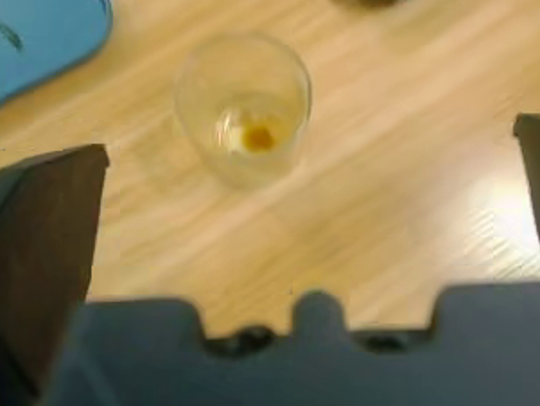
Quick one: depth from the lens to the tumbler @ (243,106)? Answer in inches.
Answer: 13.8 inches from the camera.
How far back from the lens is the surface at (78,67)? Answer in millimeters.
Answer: The camera is 371 millimeters from the surface at (78,67).
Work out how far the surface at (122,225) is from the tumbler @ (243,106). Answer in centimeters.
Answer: That's roughly 10.9 centimeters.
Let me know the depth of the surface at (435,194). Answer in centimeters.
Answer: Maybe 33.9 centimeters.
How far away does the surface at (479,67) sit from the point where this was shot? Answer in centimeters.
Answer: Its depth is about 35.2 centimeters.
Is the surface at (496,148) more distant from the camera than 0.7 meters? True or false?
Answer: false
